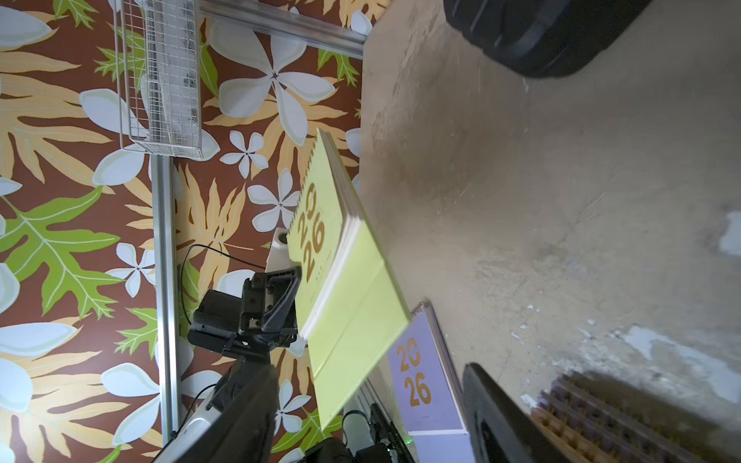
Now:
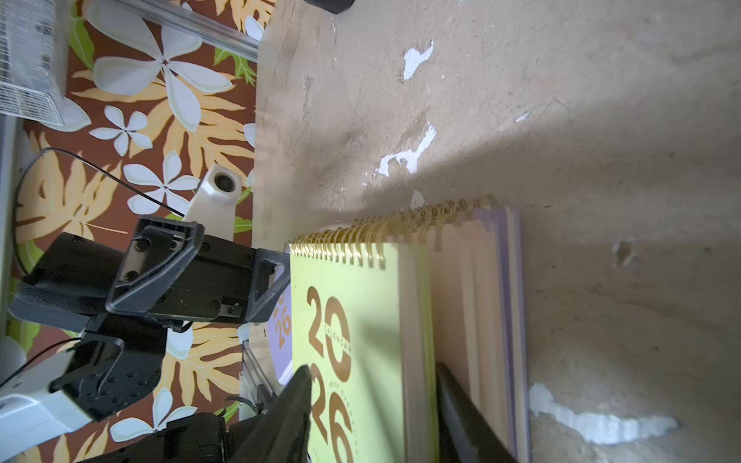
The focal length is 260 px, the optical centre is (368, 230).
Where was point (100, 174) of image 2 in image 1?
[230, 197]
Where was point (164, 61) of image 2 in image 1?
[274, 75]
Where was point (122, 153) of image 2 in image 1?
[245, 175]
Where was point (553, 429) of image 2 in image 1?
out of view
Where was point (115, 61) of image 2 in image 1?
[234, 84]
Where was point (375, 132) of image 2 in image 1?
[620, 281]
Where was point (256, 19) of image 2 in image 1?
[364, 12]
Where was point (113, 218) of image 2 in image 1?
[242, 236]
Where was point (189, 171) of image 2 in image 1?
[299, 187]
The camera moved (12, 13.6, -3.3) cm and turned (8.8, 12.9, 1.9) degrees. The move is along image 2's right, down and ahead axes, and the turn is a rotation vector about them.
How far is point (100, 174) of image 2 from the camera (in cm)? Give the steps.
Match in image 1: (230, 197)
Lens distortion: small
Corrected for the turn = (230, 197) rotated by (-8.8, -12.9, -1.9) degrees = (144, 242)
Parallax in y = 242 − 174 = 68 px
Pixels from centre = 242 − 230 = 12 px
Depth = (focal length × move down − pixels from centre × move ahead) ÷ parallax = (260 × 13.6 − 12 × (-3.3)) ÷ 68 = (3536 − (-39.6)) ÷ 68 = 3575.6 ÷ 68 = 52.6 cm
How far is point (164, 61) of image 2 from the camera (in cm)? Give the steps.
Match in image 1: (274, 75)
Lens distortion: small, but non-square pixels can throw off triangulation
Depth ≈ 60.4 cm
